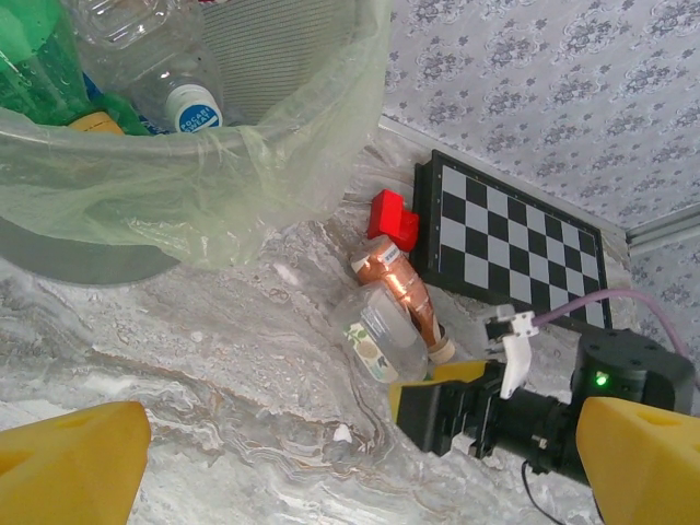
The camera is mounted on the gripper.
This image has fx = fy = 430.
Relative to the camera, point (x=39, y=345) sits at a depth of 0.35 m.
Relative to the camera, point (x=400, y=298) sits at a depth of 0.47 m.
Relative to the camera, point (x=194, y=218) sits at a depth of 0.20 m.
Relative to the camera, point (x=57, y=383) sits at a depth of 0.35 m.
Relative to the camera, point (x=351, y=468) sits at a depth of 0.44 m.
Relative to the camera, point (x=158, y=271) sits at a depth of 0.40 m.
